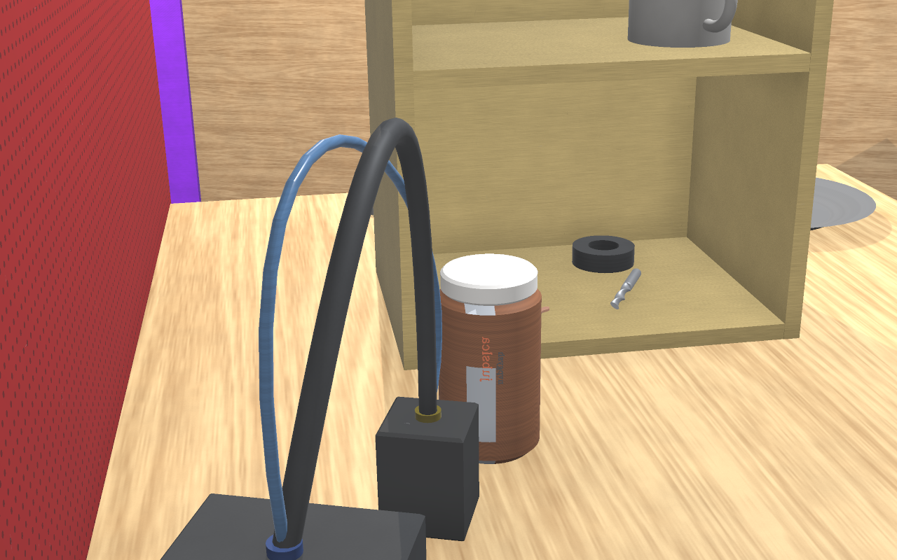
(1) Could you check if the jar at pixel (493,349) is closer to the camera than 50 centimeters? Yes or no?
Solution: No.
(2) Measure how far the spot at (421,90) and the jar at pixel (493,349) are from each other. Answer in centimeters. A rough figure will do.
Solution: About 44 centimeters.
(3) Say whether the spot at (683,159) is located less than 80 centimeters from the camera that shot this. Yes or no?
Solution: No.
(4) Which has more distance from the camera: the spot at (320,532) or the spot at (415,387)?
Solution: The spot at (415,387).
(5) Which of the spot at (720,222) and the spot at (29,454) is at the greater distance from the camera?
Solution: The spot at (720,222).
(6) Depth of the spot at (421,90) from the viewer? Answer in centimeters. A rough figure will do.
Solution: About 114 centimeters.
(7) How far off is the spot at (432,427) from whoever took this picture? Answer in centimeters. A rough figure will do.
Solution: About 71 centimeters.
(8) In three-dimensional space, how far apart are the spot at (320,532) and the spot at (415,387)? Answer in centimeters. A rough figure will do.
Solution: About 46 centimeters.
